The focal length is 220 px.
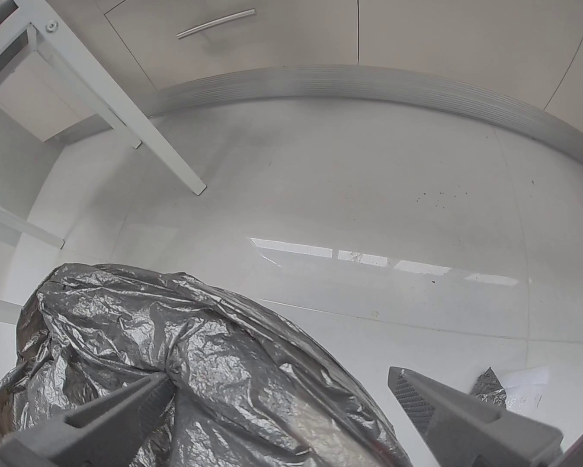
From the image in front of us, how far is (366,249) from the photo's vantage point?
1.070 ft

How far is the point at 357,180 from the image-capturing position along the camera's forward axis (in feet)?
1.236

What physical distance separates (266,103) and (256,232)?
34.1cm

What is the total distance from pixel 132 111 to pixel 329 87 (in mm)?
396

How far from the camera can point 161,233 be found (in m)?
0.401

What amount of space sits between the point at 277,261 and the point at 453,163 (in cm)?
36.9

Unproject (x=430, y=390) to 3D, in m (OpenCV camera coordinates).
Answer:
(0.050, 0.053, 0.061)

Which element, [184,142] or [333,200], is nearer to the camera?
[333,200]

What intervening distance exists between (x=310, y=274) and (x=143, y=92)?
1.924ft

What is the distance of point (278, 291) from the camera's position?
1.049 ft

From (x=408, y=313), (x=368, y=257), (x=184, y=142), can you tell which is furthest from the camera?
(x=184, y=142)

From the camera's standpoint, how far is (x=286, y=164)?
41.4 cm

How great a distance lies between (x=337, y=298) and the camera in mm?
303

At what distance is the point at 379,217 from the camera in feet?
1.127

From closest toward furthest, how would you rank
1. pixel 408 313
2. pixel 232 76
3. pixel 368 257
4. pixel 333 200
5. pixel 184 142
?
pixel 408 313, pixel 368 257, pixel 333 200, pixel 232 76, pixel 184 142

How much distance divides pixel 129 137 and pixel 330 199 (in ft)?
1.882

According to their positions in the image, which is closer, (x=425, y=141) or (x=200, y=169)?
(x=425, y=141)

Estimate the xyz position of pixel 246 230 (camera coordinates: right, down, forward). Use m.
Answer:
(-0.074, -0.005, 0.370)

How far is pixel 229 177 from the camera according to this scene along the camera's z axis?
0.426 meters

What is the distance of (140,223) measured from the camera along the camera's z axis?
0.423 metres

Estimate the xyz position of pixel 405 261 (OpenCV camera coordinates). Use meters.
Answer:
(0.168, 0.038, 0.309)

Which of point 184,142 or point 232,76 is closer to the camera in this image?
point 232,76

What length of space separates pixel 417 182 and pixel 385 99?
0.225 metres
